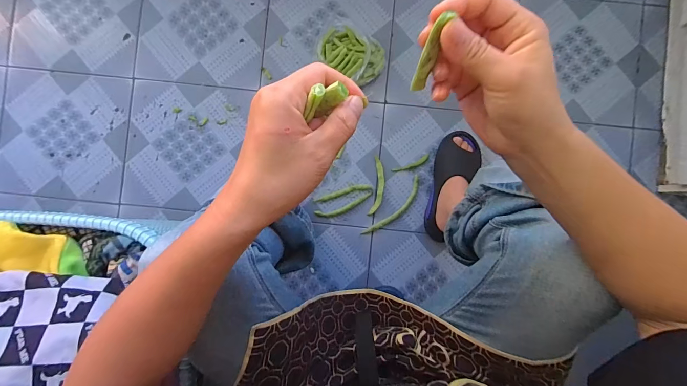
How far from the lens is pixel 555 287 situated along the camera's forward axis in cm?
31.4

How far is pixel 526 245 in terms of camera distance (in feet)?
1.127

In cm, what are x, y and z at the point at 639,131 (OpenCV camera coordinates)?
(70.1, -14.5, 76.9)

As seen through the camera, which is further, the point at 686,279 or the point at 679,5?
the point at 679,5

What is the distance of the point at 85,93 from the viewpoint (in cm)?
76.0

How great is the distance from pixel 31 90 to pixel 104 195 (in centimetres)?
29.3

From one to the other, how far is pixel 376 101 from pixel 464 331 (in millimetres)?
542

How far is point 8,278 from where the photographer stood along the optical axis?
14.39 inches

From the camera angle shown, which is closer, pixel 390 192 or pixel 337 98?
pixel 337 98

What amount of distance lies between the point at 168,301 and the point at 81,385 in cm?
10.1

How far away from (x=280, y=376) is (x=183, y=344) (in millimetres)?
169

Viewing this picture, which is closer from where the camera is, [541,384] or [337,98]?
[337,98]

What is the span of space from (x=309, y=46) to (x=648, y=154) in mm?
842

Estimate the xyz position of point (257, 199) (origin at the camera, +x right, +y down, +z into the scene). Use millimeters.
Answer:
(-56, 4, 210)

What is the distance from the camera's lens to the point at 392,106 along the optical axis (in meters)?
0.772

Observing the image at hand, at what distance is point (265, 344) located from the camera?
367 millimetres

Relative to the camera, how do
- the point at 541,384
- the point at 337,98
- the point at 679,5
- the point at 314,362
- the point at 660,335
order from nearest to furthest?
the point at 337,98 → the point at 660,335 → the point at 541,384 → the point at 314,362 → the point at 679,5

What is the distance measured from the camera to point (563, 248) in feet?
1.026

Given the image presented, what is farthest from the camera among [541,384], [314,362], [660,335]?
[314,362]

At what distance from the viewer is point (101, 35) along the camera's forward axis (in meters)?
0.765

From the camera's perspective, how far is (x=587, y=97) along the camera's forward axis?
78.2 cm

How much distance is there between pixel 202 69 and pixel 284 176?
0.694 m

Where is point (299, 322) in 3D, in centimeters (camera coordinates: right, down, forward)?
(-5.6, 16.4, 41.2)
